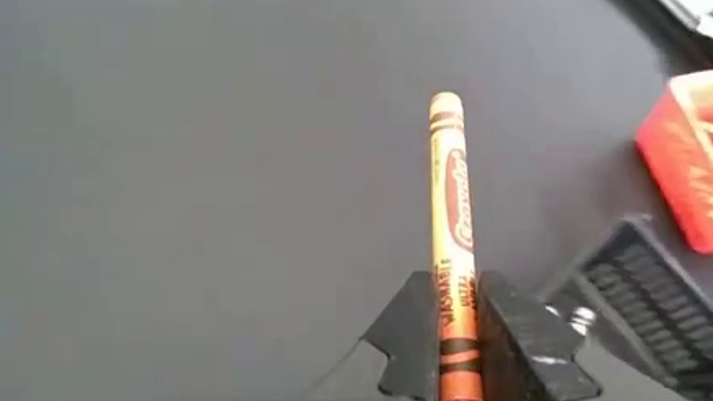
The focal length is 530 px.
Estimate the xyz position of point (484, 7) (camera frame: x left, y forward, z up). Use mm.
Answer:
(-95, 385, 142)

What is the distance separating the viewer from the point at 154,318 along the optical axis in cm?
26.1

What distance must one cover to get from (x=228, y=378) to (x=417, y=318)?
0.653ft

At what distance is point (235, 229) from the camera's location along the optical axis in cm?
28.5

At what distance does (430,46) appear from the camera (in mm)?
360

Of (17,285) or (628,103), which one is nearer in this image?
(17,285)

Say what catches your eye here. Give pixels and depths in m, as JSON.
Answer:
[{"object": "thin red-orange wax crayon", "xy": [453, 228], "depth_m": 0.109}]

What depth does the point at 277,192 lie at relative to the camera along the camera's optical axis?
29.8cm

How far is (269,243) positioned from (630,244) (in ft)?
0.638

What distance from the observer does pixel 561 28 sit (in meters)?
0.394

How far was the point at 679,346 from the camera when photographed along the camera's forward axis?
0.927ft

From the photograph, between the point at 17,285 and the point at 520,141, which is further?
the point at 520,141

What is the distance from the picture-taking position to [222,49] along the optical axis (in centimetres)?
32.6

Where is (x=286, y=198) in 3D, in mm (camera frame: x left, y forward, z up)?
(37, 297, 1)

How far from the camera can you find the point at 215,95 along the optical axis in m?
0.314

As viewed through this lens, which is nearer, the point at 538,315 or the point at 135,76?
the point at 538,315

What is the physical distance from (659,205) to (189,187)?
0.990 feet

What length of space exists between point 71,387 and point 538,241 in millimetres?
254
